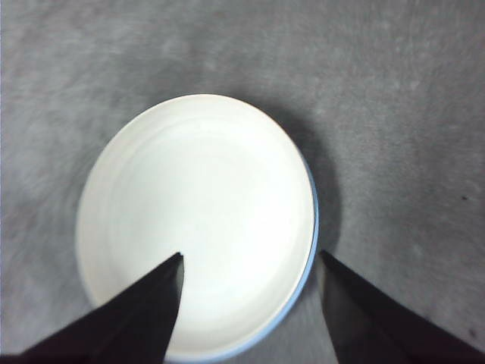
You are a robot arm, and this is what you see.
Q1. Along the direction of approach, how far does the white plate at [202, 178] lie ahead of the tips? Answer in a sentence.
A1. Only counting the approach direction, the white plate at [202, 178] is forward of the fingertip plane by 17.2 centimeters.

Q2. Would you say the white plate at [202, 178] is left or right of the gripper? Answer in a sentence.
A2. For alignment with the white plate at [202, 178], the direction of travel is left.

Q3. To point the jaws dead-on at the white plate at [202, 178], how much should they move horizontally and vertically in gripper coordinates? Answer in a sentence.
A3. The in-plane displacement from the gripper axis to the white plate at [202, 178] amounts to 4.0 centimeters to the left and 3.3 centimeters down.

